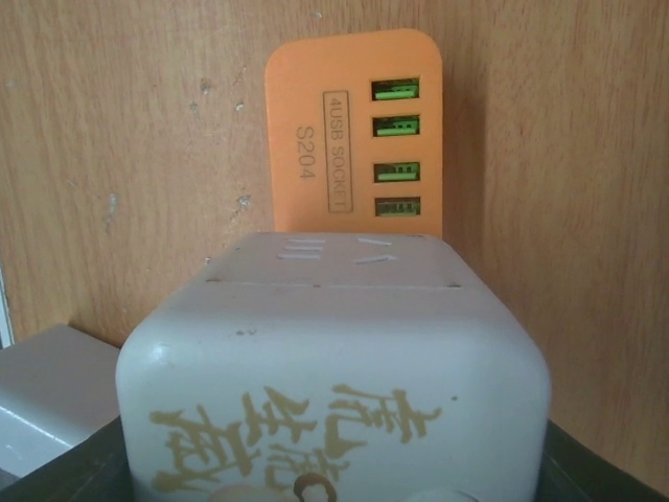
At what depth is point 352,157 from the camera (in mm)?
113

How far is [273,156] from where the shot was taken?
0.115 metres

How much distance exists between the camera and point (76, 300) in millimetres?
172

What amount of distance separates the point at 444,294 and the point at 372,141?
6.0 cm

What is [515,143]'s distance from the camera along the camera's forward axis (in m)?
0.134

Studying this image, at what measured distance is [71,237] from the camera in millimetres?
166

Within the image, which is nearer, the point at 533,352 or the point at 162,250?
the point at 533,352

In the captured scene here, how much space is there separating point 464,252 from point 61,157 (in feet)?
0.518

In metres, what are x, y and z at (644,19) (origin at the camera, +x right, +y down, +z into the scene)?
(0.094, -0.068, 0.122)

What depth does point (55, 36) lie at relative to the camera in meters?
0.150

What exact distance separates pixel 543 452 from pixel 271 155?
92mm

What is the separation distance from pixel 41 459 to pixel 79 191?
0.095m

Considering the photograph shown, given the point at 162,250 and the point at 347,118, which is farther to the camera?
the point at 162,250

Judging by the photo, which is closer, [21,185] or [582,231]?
[582,231]

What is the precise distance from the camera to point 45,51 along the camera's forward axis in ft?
0.499

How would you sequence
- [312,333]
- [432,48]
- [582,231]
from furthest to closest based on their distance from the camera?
[582,231] > [432,48] > [312,333]

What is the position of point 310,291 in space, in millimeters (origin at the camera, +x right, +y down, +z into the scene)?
(-3, 7, 64)

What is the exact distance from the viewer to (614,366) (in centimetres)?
14.4

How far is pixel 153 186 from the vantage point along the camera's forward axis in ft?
0.513

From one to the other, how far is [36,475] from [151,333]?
0.025 meters

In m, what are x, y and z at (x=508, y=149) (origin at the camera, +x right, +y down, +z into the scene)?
(0.058, -0.033, 0.135)

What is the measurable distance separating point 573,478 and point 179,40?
0.532 feet

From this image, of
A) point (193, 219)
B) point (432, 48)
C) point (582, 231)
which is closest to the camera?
point (432, 48)
